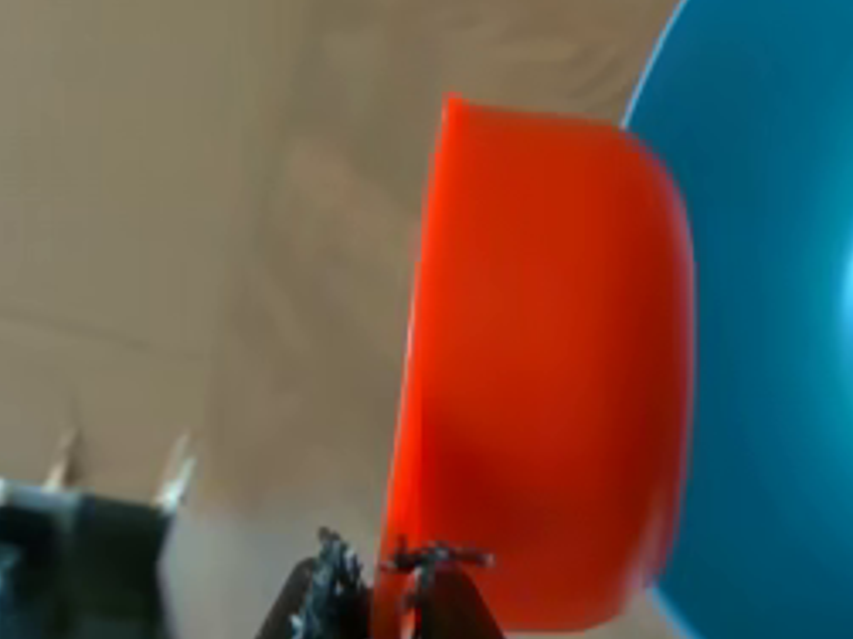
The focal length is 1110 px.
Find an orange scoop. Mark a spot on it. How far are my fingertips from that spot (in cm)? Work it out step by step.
Where the fingertips would meet: at (410, 621), depth ≈ 9.5 cm
Orange scoop: at (538, 457), depth ≈ 11.2 cm
Forward = object depth - fingertip depth = 11.2 - 9.5 = 1.7 cm
Right of the fingertips ≈ 1.3 cm
Down from the fingertips ≈ -1.0 cm
Straight-line distance = sqrt(forward^2 + right^2 + down^2) = sqrt(1.7^2 + 1.3^2 + (-1.0)^2) = 2.4 cm
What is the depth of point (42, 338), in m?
0.974
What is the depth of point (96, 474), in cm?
102.8
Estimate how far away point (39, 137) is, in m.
0.920
